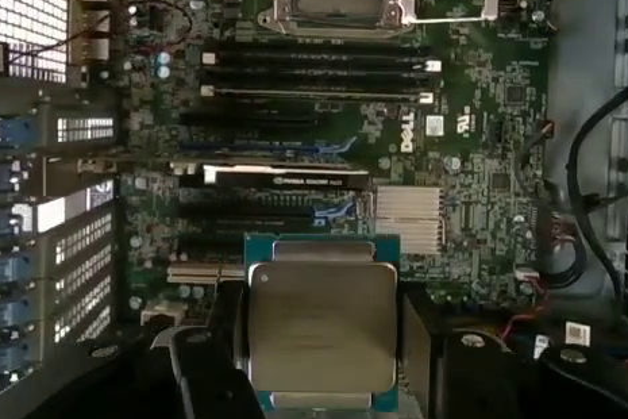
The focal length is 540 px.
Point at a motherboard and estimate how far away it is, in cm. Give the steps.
Location: (331, 29)
Opposite edges: (104, 79), (546, 79)
Span in pixels = 546 - 104 = 442 px
Real span: about 29.5 cm
Depth = focal length * real span / span in pixels = 540 * 29.5 / 442 = 36.0 cm
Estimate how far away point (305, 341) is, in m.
0.15
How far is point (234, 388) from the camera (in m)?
0.09
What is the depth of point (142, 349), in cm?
10.9
